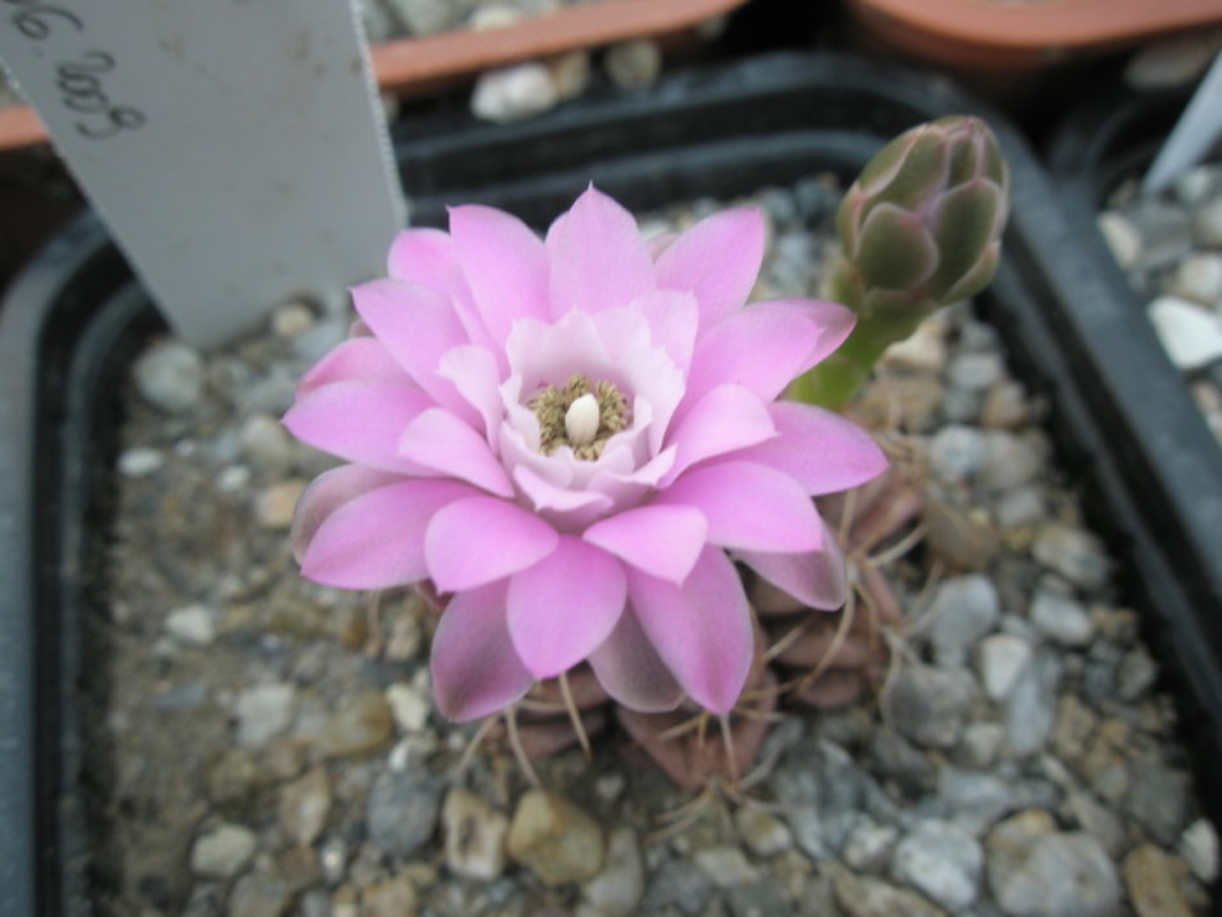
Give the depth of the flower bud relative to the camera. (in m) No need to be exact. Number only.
0.10
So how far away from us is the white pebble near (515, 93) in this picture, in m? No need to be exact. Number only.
0.16
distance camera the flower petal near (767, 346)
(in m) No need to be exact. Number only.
0.09
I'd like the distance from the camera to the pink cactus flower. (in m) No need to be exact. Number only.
0.10
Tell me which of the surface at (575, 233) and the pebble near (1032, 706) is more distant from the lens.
pebble near (1032, 706)
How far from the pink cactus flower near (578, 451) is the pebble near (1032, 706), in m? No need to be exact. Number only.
0.05
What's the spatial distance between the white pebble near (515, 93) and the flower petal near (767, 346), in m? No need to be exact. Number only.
0.07
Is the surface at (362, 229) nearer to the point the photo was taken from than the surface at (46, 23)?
no
